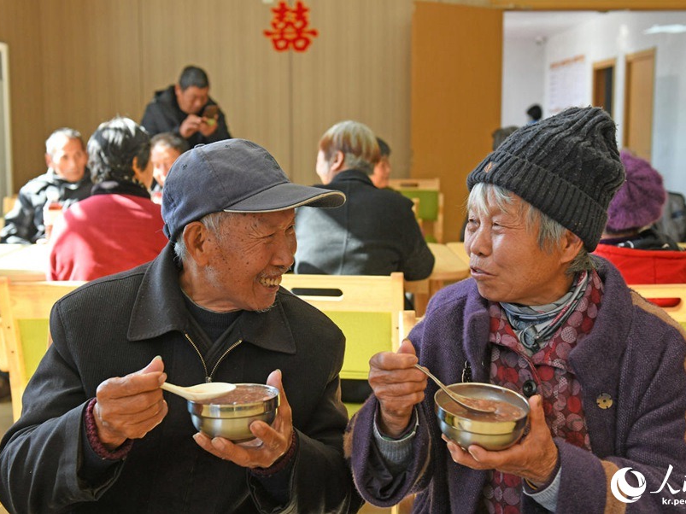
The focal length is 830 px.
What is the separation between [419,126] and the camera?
23.2 feet

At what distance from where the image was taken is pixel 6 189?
604 cm

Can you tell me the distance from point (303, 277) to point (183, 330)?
0.77 meters

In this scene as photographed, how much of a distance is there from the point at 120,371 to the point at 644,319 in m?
0.87

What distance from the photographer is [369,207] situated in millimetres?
3066

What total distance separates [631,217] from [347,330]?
103 centimetres

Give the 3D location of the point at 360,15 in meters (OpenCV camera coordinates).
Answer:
(0.15, -2.12, 7.31)

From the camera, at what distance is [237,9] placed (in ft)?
23.8

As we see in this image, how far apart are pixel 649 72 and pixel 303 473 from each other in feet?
28.4

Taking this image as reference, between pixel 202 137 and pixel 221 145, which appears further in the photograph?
pixel 202 137

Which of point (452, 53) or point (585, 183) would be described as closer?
point (585, 183)

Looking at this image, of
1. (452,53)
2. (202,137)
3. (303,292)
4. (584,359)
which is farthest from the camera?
(452,53)

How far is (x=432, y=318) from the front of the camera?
146cm

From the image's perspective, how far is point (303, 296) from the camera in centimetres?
216

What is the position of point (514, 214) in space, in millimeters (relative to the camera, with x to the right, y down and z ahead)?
(285, -70, 1379)

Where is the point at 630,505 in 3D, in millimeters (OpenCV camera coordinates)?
(430, 373, 1242)

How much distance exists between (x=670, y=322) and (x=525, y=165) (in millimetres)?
356

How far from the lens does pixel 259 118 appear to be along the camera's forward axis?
7.43 meters

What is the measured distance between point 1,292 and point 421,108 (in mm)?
5496

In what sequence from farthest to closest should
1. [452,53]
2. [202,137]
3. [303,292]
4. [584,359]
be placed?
[452,53]
[202,137]
[303,292]
[584,359]

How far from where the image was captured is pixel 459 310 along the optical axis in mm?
1449

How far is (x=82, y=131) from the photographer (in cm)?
734
